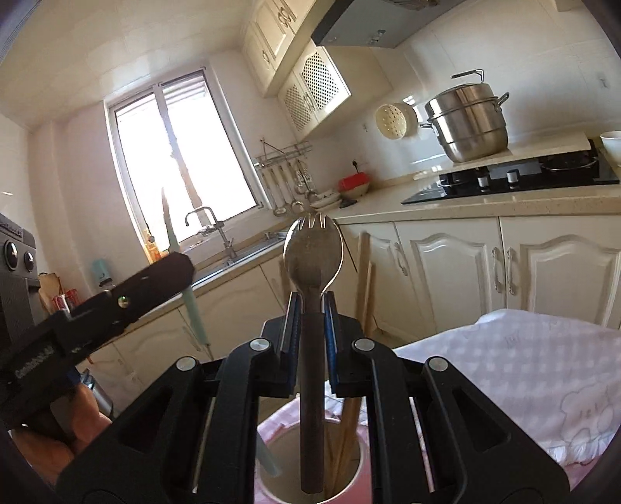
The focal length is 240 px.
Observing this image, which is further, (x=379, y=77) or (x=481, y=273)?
(x=379, y=77)

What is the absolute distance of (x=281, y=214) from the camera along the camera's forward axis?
1.645 metres

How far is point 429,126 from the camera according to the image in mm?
736

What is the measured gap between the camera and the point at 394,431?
0.135ft

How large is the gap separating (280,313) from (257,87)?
5.319 ft

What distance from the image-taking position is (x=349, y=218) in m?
1.066

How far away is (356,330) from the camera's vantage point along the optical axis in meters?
0.090

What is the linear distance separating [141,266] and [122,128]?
1.088 meters

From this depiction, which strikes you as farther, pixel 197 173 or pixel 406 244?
pixel 197 173

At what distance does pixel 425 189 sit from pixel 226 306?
3.262 ft

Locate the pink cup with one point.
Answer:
(288,463)

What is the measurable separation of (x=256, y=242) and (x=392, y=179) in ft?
3.277

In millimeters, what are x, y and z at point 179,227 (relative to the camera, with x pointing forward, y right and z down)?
(1488, -927, -82)

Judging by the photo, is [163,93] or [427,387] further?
[163,93]

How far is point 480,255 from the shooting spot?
1.778ft

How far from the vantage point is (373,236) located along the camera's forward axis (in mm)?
978

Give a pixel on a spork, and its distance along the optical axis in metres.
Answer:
(313, 251), 0.127 metres

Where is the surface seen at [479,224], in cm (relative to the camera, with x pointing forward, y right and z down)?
(50.9, 42.8, -3.7)

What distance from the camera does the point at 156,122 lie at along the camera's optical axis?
1.378m
